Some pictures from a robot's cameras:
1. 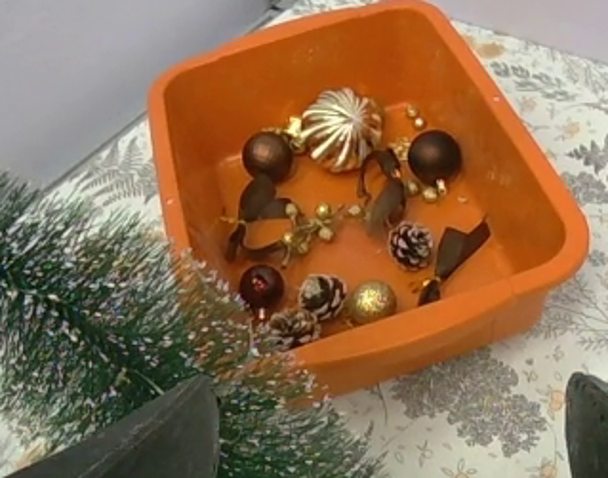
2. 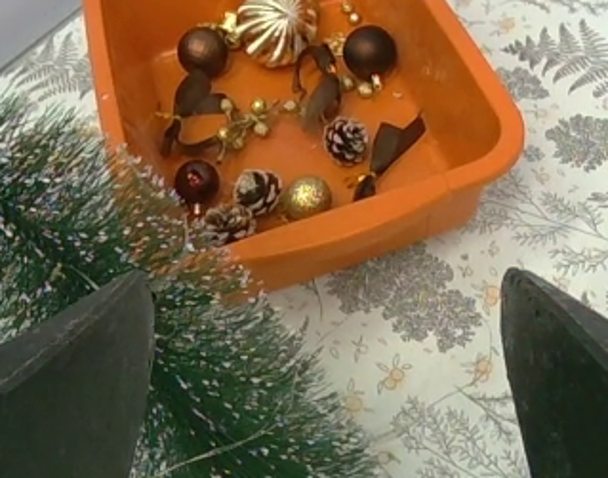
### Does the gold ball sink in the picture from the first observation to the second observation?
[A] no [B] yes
[A]

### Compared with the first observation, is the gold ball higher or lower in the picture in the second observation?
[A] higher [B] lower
[A]

